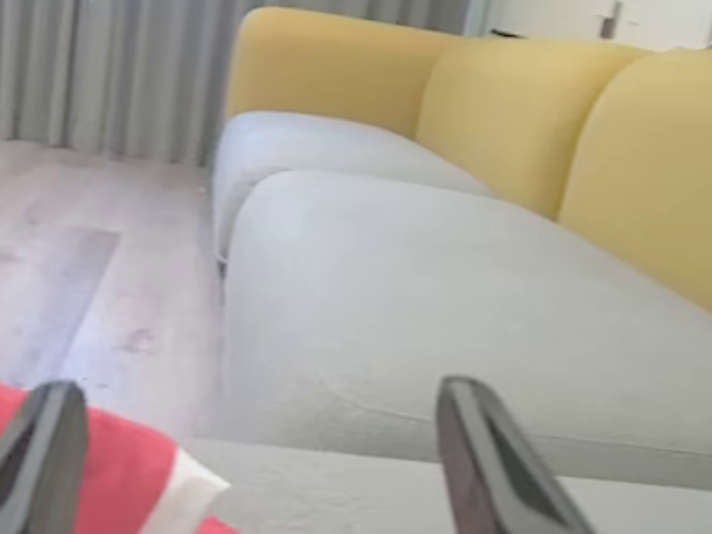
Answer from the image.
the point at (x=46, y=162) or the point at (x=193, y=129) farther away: The point at (x=193, y=129)
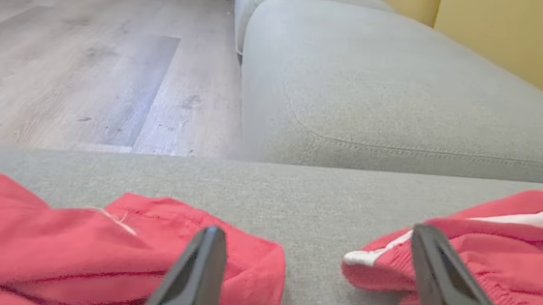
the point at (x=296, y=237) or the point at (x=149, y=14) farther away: The point at (x=149, y=14)
